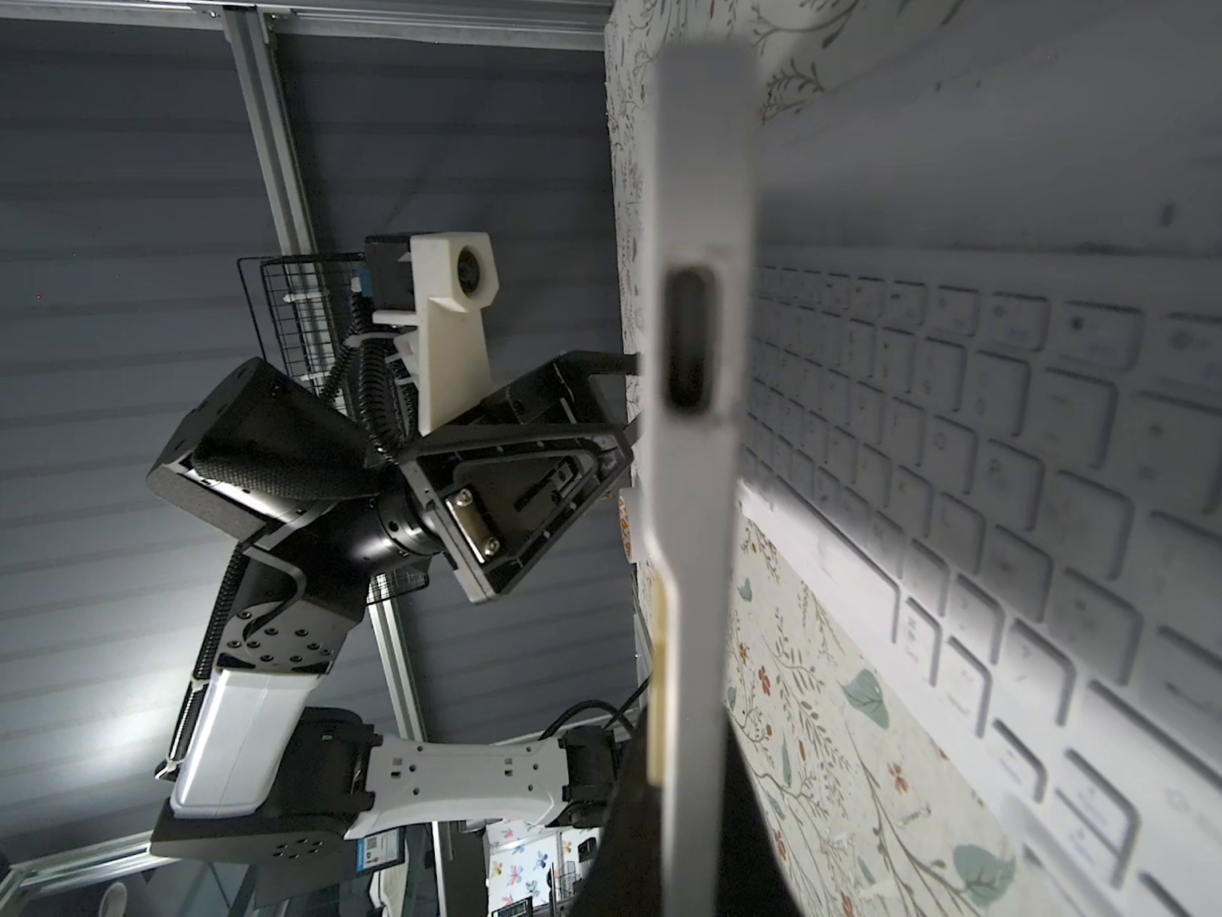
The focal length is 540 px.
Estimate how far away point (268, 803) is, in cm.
40.2
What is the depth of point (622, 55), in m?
0.510
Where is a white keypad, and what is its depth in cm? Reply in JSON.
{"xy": [1175, 445], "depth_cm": 8.1}
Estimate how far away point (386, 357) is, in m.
0.255
